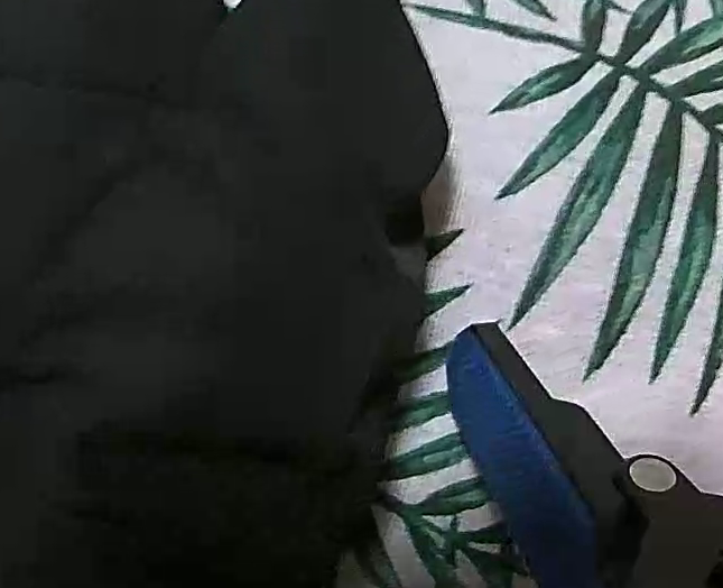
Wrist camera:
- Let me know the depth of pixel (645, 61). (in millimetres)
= 135
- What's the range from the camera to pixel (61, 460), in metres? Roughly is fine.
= 0.09
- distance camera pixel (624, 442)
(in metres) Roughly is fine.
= 0.12
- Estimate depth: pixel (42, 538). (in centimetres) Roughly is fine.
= 9
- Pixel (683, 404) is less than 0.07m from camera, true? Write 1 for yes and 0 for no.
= 0
